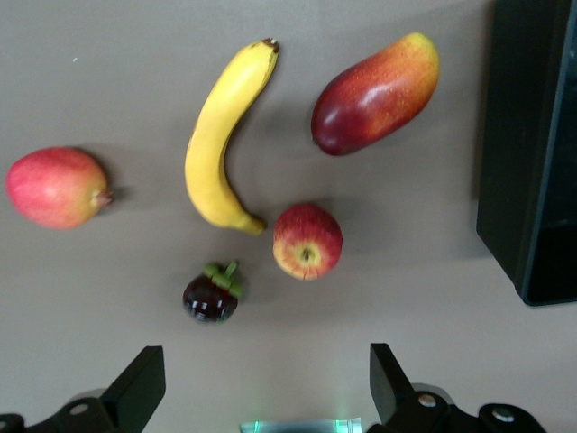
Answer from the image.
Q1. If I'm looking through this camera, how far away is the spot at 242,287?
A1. Roughly 0.432 m

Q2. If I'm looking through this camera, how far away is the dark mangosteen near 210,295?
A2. Roughly 0.383 m

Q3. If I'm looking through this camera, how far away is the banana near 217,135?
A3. Roughly 0.310 m

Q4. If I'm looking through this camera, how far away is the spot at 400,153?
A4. Roughly 0.349 m

